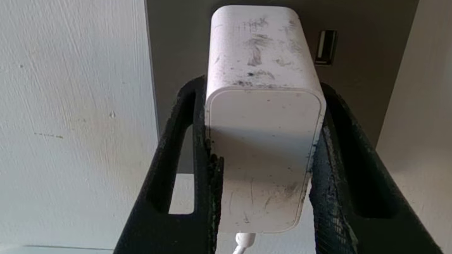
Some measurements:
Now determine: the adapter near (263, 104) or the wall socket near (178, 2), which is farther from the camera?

The wall socket.

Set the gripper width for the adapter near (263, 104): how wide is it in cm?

2.9 cm.

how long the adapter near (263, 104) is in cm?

6.8 cm.

